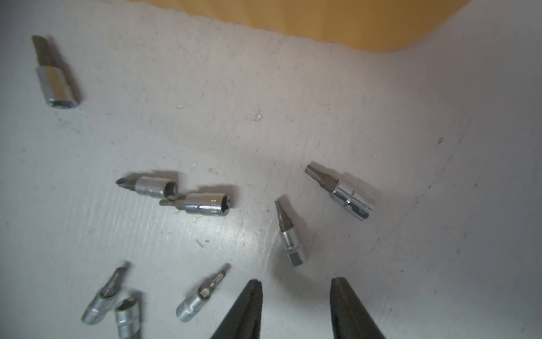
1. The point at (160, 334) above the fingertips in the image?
no
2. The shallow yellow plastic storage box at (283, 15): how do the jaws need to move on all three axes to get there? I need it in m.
left 0.003 m, up 0.109 m and forward 0.044 m
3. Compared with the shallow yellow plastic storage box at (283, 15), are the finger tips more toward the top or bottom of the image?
bottom
